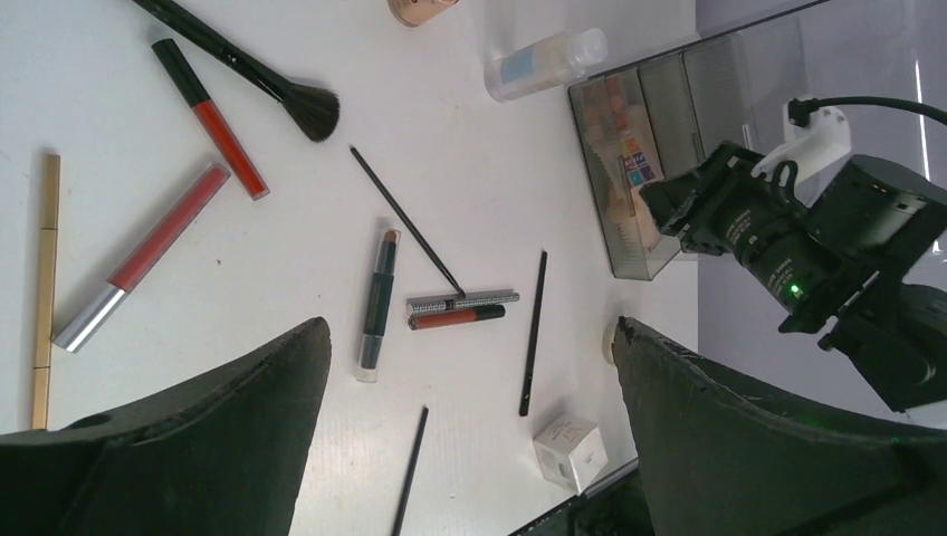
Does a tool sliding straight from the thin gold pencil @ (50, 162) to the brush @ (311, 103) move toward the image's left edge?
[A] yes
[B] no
B
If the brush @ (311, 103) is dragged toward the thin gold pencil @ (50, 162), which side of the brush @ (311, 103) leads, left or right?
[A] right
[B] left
B
